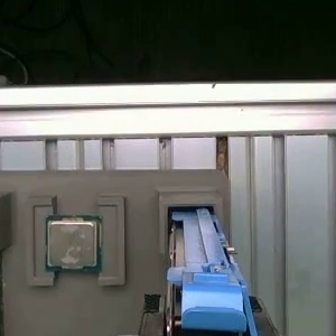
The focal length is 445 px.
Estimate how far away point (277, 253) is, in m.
0.317
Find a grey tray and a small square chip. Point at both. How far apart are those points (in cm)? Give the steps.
Grey tray: at (135, 189), depth ≈ 30.5 cm
Small square chip: at (73, 242), depth ≈ 29.2 cm
Difference in the image plane ≈ 5.2 cm
Depth difference = 30.5 − 29.2 = 1.3 cm
Total distance = √(difference in the image plane² + depth difference²) = √(5.2² + 1.3²) = 5.4 cm
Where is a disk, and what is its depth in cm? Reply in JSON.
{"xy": [198, 244], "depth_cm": 19.1}
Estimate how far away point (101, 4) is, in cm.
113.2
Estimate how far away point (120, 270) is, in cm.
29.6
